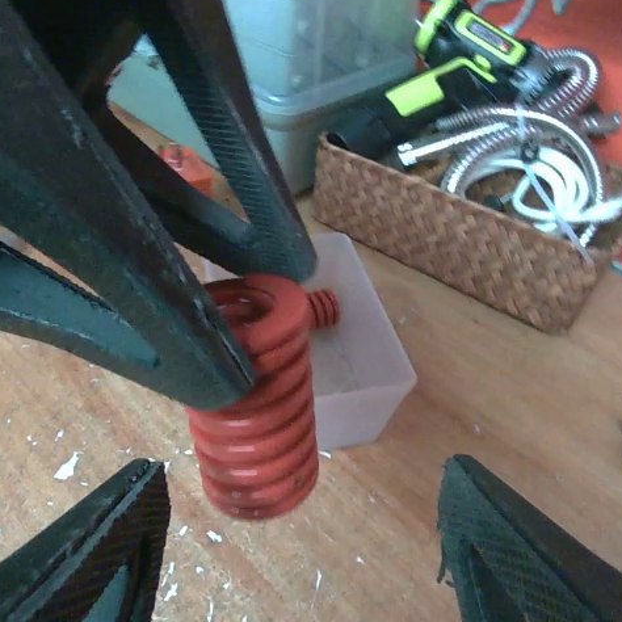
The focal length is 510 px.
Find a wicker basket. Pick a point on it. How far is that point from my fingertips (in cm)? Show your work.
Where the fingertips would meet: at (305, 480), depth ≈ 9.6 cm
Wicker basket: at (528, 273), depth ≈ 39.3 cm
Forward = object depth - fingertip depth = 39.3 - 9.6 = 29.7 cm
Right of the fingertips ≈ 17.6 cm
Down from the fingertips ≈ -5.7 cm
Distance = sqrt(forward^2 + right^2 + down^2) = sqrt(29.7^2 + 17.6^2 + (-5.7)^2) = 35.0 cm
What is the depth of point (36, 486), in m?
0.300
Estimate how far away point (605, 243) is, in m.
0.385
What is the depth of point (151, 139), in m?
0.601
